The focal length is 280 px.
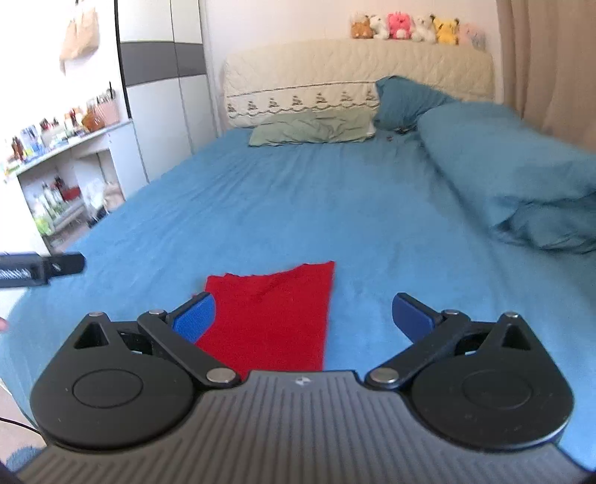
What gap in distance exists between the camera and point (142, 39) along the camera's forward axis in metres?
1.048

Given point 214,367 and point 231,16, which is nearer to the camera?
point 214,367

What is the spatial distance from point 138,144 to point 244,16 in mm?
1227

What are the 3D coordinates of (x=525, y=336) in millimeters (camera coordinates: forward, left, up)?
(64, -71, -31)

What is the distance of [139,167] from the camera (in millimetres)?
1186

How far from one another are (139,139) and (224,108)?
0.811 m

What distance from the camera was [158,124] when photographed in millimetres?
1341

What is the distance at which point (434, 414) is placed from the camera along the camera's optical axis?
0.044 m

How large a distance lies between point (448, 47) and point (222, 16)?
1.611m

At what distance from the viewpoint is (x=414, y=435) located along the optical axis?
0.041 m

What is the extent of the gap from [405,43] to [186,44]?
57.93 inches

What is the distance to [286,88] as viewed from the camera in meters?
1.594

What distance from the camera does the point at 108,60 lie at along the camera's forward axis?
0.914m

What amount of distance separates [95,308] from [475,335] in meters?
0.668

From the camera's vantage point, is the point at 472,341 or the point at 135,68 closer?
the point at 472,341

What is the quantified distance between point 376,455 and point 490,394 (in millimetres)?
30

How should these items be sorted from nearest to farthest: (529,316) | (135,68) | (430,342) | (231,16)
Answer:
(430,342) < (529,316) < (135,68) < (231,16)

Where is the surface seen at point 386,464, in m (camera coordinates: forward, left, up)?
(0.035, -0.014, -0.039)

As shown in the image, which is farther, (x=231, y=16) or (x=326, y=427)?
(x=231, y=16)

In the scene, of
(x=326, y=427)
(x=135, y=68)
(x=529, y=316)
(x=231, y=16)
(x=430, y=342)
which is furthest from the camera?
(x=231, y=16)

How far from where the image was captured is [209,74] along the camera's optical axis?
1717 millimetres

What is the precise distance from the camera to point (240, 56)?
1.573m

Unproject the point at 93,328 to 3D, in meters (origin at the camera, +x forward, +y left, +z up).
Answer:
(0.071, 0.072, -0.030)
